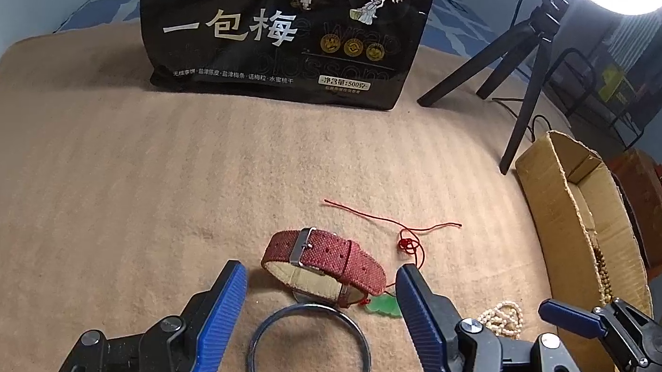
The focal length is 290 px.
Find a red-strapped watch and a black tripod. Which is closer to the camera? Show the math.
Red-strapped watch: at (316, 262), depth ≈ 12.6 cm
Black tripod: at (539, 30), depth ≈ 18.8 cm
Compare the depths: 12.6 < 18.8
Closer to the camera: red-strapped watch
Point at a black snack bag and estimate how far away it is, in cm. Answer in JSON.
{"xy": [245, 11], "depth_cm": 19.3}
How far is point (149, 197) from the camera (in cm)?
17.3
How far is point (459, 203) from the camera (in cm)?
23.2
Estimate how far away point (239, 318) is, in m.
0.150
